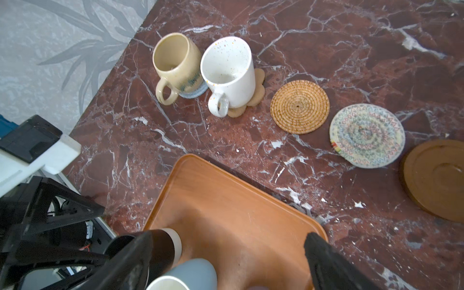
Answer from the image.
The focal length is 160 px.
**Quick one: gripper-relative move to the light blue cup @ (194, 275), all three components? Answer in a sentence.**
You'd move 4.2 cm left, 16.7 cm down and 6.7 cm forward.

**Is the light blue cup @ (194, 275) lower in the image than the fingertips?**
Yes.

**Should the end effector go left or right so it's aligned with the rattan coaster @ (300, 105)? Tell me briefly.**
Should be right.

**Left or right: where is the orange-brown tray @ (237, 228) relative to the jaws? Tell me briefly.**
Right for the orange-brown tray @ (237, 228).

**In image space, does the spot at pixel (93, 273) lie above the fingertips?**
No.

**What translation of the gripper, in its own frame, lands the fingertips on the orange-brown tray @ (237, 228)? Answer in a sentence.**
The hand-frame displacement from the fingertips to the orange-brown tray @ (237, 228) is 2.4 cm right, 17.2 cm down and 14.2 cm forward.

